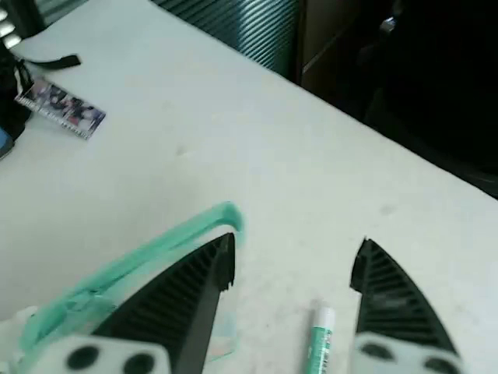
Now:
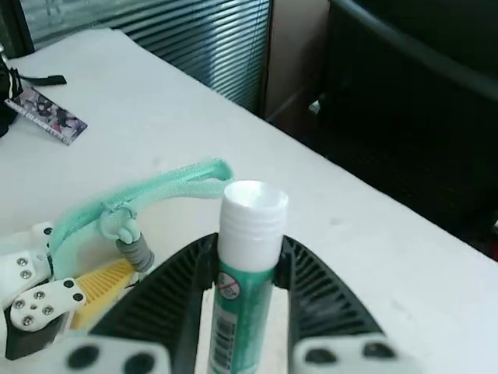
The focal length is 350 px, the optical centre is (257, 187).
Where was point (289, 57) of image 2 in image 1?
out of view
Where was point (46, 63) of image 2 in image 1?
[58, 41]
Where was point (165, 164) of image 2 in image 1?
[191, 154]
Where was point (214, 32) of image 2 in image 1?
out of view
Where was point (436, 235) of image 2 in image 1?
out of view
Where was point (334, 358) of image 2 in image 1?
on the gripper
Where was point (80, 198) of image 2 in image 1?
[104, 201]
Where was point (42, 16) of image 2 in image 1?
out of view
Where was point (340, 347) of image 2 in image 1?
on the gripper
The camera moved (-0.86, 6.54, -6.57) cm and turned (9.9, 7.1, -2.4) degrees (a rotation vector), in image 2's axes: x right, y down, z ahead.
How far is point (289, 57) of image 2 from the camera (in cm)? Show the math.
Match in image 1: out of view, so can't triangulate
Depth ≈ 123.0 cm
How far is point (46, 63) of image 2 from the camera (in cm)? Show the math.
Match in image 1: (58, 41)
Lens distortion: small
Without the rotation = (58, 41) rotated by (-9.9, -7.1, 2.4) degrees = (16, 90)
Parallax in x = 16 − 46 = -30 px
Pixels from centre = 16 − 257 = -241 px
Depth = (focal length × move right − pixels from centre × move ahead) ÷ parallax = (350 × (-0.86) − (-241) × (-6.57)) ÷ (-30) = (-301 − 1583.37) ÷ (-30) = -1884.37 ÷ (-30) = 62.8 cm
